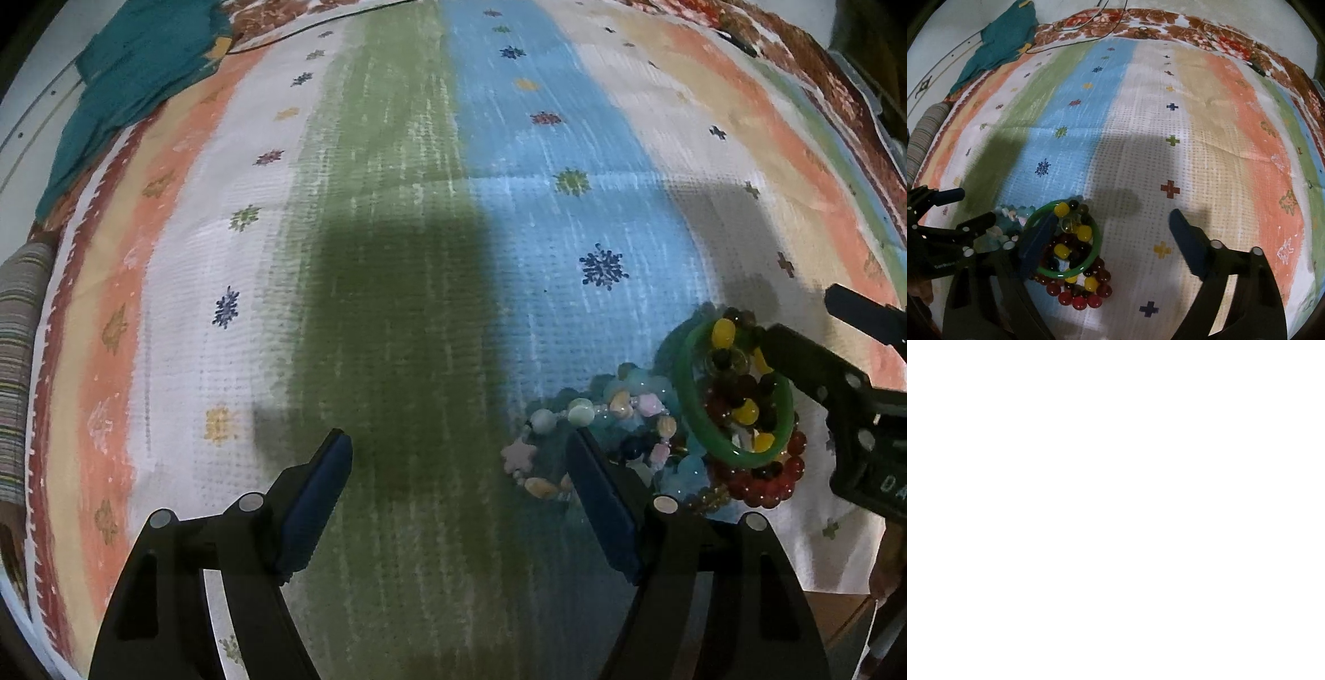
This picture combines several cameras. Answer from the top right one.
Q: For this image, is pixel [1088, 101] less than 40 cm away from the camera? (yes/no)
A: yes
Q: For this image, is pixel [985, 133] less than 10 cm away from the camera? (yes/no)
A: no
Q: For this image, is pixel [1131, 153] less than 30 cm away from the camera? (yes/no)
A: yes
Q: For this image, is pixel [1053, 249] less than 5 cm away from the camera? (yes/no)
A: no
